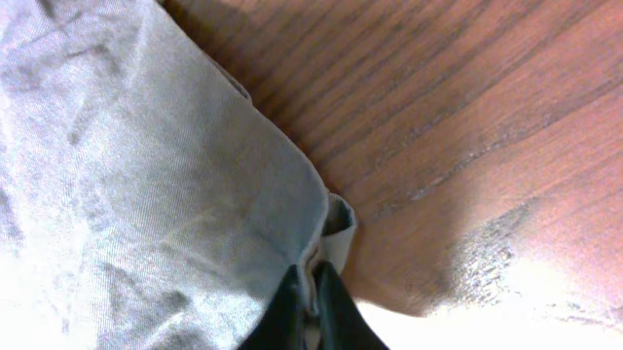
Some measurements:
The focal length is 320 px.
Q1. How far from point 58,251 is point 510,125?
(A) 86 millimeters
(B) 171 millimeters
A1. B

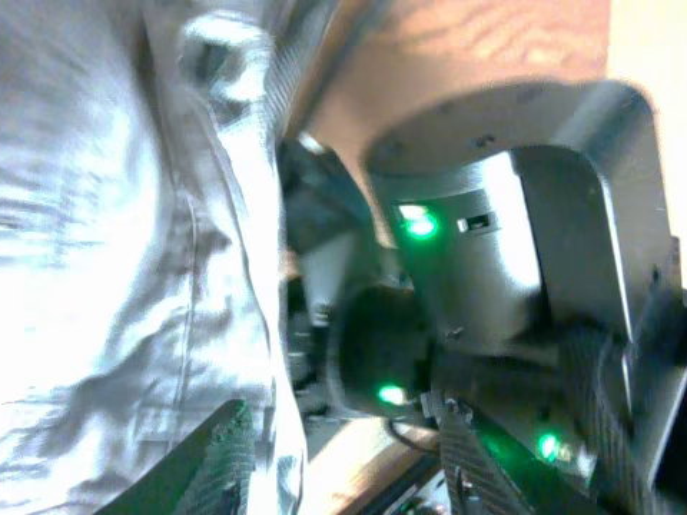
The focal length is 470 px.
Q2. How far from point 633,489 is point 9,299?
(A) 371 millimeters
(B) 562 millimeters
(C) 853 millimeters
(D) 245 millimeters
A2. D

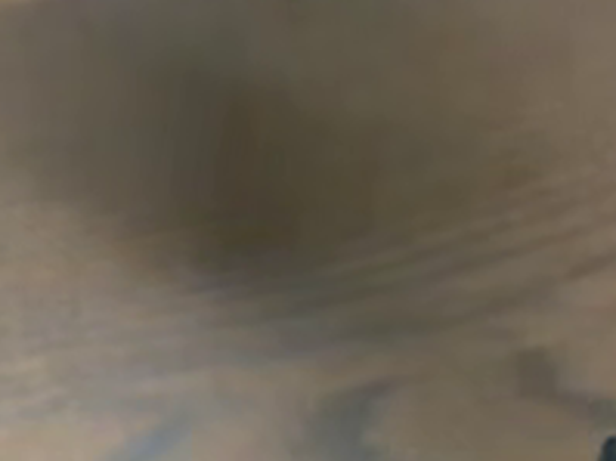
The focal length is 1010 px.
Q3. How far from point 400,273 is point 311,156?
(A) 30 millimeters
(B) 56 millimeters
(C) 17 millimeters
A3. B

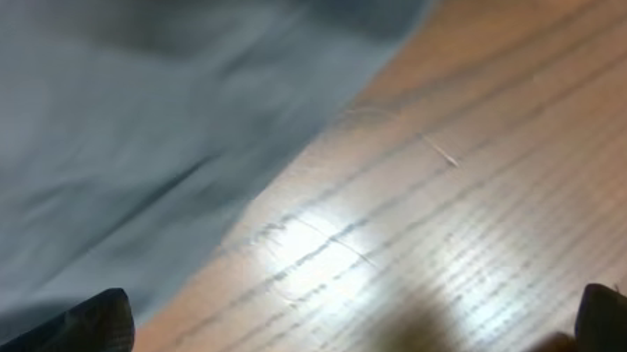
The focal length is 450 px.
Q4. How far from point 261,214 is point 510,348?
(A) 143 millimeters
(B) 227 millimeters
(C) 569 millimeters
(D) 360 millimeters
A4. A

